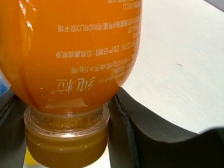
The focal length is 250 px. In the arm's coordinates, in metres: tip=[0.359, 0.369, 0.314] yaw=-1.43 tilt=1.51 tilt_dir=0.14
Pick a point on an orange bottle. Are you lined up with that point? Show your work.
Orange bottle: at (67, 13)
Where the gripper would land if lowered straight down: (69, 83)
Gap right in the image ~ 0.008 m
Gap up in the image ~ -0.015 m (as if seen from straight overhead; perspective puts the point's pixel above the landing spot)
Image right, in the arm's axes = (cos(yaw), sin(yaw)) = (cos(-1.43), sin(-1.43)) = (0.140, -0.990)
Image up, in the arm's axes = (-sin(yaw), cos(yaw)) = (0.990, 0.140)
Move = gap right * image right + gap up * image up = 0.008 * (0.140, -0.990) + (-0.015) * (0.990, 0.140) = (-0.014, -0.010) m
Goal = tip + move = (0.359, 0.369) + (-0.014, -0.010) = (0.345, 0.359) m
Distance to move = sqrt((-0.014)**2 + (-0.010)**2) = 0.017 m
Lined up (within 0.02 m)? 0.017 < 0.02, so yes
